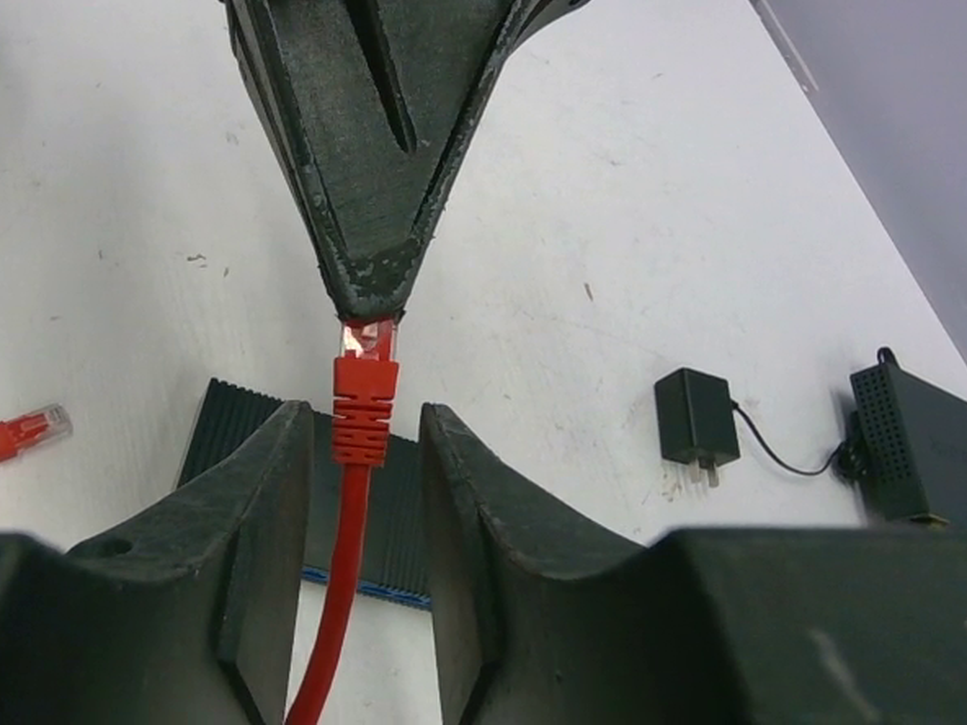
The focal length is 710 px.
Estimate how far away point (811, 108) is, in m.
0.658
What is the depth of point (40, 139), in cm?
34.9
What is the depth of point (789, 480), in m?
0.430
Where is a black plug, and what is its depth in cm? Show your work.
Pixel: (698, 438)
Edge pixels: (691, 370), (702, 468)
Apparent size = sqrt((702 - 691)^2 + (468 - 370)^2) = 99 px
Real size: about 5.5 cm
Distance = focal length * real size / apparent size = 710 * 5.5 / 99 = 39.4 cm
